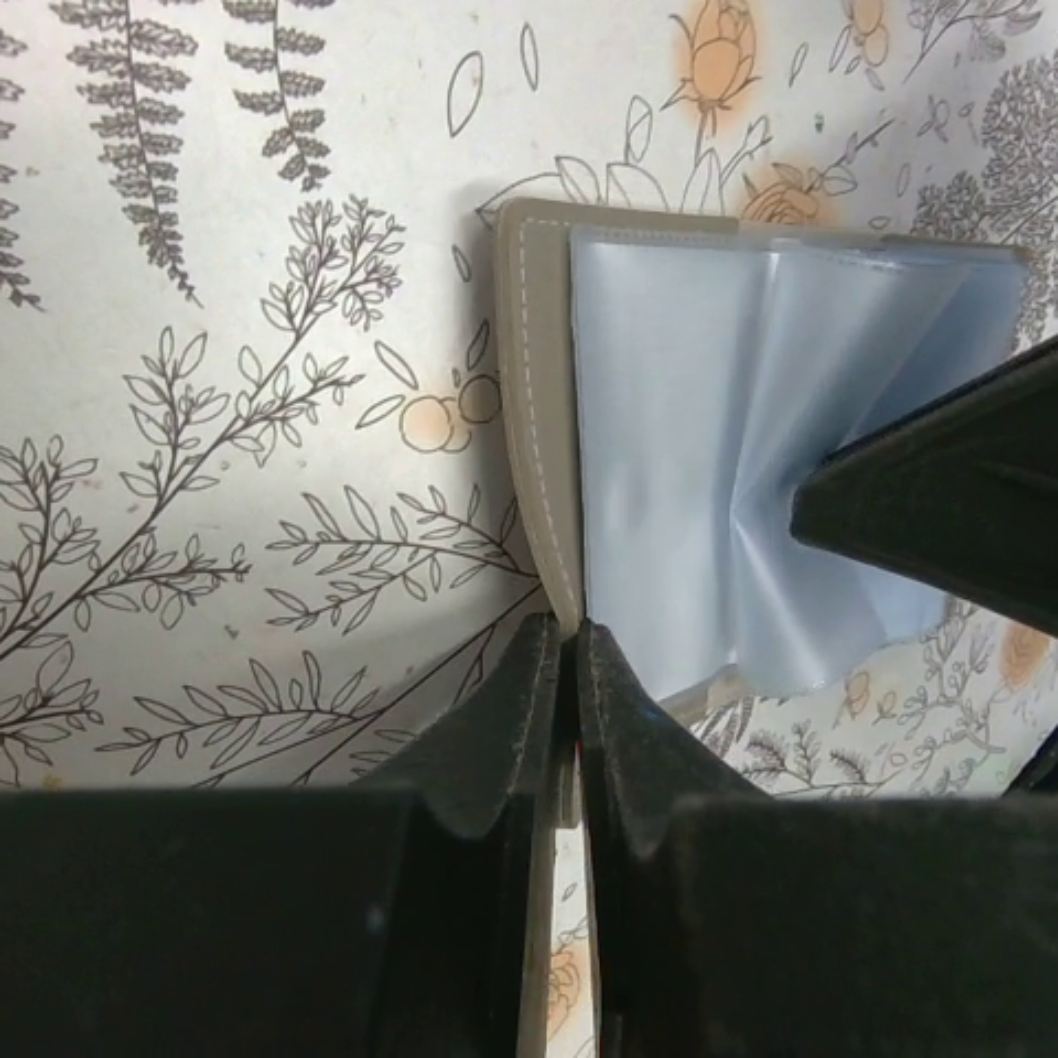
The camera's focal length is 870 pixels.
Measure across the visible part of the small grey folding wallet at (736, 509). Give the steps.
Actual size ≈ 9.4 cm
Edge pixels: (722, 672), (763, 226)
Size in pixels = √((763 − 722)² + (672 − 226)²) = 448 px
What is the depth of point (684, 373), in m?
0.162
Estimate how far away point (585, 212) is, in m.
0.143
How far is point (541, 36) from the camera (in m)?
0.133
